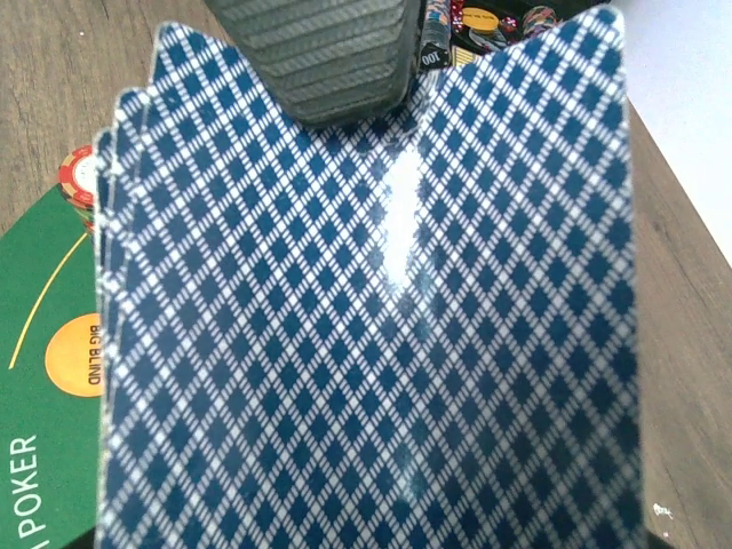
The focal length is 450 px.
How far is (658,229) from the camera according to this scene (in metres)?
0.507

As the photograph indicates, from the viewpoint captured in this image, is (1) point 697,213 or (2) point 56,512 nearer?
(2) point 56,512

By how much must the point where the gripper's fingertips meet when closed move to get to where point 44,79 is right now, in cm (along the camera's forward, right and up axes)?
(22.1, -23.1, 17.4)

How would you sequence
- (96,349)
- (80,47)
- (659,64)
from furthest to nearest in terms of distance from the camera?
(659,64) → (80,47) → (96,349)

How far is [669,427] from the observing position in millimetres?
395

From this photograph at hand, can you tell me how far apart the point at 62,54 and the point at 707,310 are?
25.59 inches

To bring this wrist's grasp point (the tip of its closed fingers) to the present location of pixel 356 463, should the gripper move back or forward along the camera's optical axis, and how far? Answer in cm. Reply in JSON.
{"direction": "back", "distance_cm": 4.0}

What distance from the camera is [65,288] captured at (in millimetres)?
265

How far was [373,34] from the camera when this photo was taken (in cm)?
4.9

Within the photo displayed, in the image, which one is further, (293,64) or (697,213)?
(697,213)

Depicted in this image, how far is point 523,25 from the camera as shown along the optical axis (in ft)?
1.735

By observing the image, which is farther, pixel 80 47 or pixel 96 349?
pixel 80 47

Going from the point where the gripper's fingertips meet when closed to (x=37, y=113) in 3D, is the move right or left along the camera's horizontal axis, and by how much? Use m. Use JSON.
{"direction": "left", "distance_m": 0.227}

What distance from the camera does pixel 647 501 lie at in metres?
0.355

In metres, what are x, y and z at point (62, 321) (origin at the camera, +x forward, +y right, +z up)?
(0.258, -0.176, -0.028)

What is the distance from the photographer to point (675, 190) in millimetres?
553

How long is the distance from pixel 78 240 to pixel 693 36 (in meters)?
0.676

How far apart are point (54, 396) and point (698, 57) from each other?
0.712 metres

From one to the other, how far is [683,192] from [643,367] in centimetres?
27.9

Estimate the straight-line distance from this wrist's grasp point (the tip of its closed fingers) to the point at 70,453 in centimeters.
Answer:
22.0

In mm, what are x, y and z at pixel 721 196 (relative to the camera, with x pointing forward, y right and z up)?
(529, 428, 94)

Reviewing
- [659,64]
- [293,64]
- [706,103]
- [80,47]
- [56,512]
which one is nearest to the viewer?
[293,64]

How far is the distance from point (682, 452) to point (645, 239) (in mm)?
223

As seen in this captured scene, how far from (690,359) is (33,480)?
0.539 metres

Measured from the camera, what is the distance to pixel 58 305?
0.854 feet

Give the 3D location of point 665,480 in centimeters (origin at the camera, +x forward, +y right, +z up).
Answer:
(37.0, 25.2, -17.3)

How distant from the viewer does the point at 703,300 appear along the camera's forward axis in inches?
19.14
